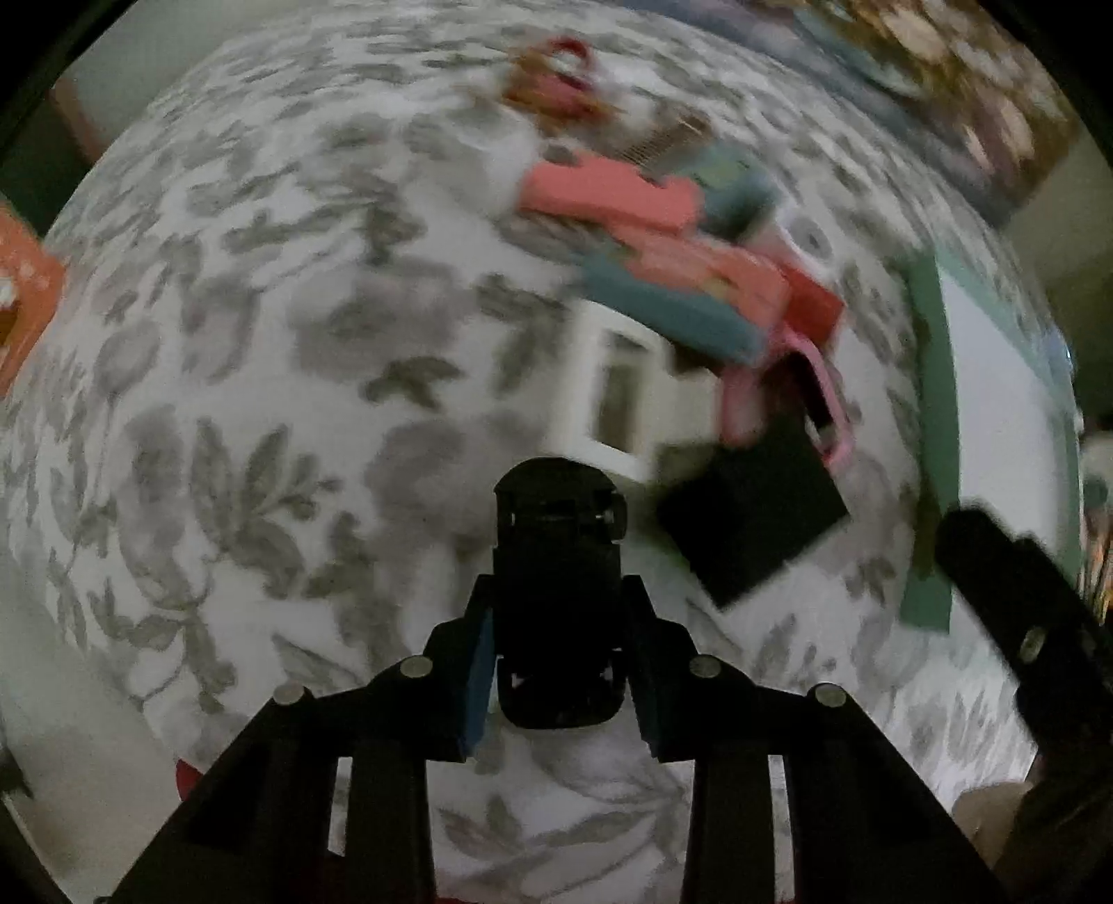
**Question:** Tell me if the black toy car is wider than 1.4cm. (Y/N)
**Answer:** Y

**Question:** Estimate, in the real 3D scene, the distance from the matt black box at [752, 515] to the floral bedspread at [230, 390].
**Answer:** 17.1cm

